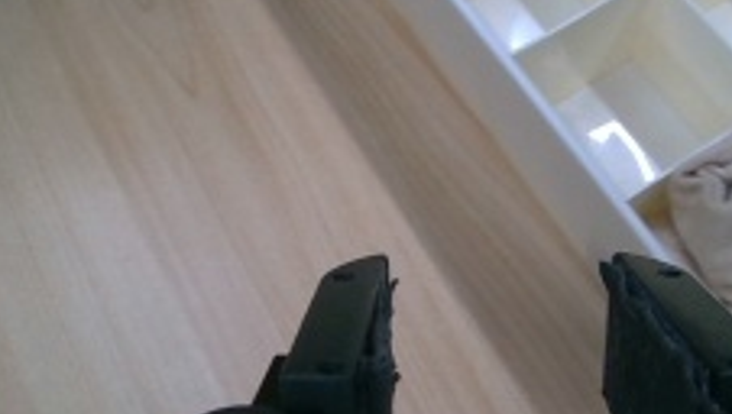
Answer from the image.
Okay, how far behind the point at [468, 380] does the point at [273, 218] sit?
1) 4 cm 2) 6 cm
Answer:
1)
The point at [377, 59] and the point at [704, 331]: distance?
1) 22 cm 2) 12 cm 3) 42 cm
Answer:
1)
Pick the nearer of the point at [412, 299] and the point at [377, 59].
1) the point at [377, 59] 2) the point at [412, 299]
Answer:
2)
How far into the scene is the point at [263, 341], counting from the camera?
1) 62 cm 2) 16 cm 3) 25 cm 4) 39 cm
Answer:
3)
Check whether the distance from the camera to the point at [704, 331] exceeds 3 cm.
1) No 2) Yes
Answer:
2)
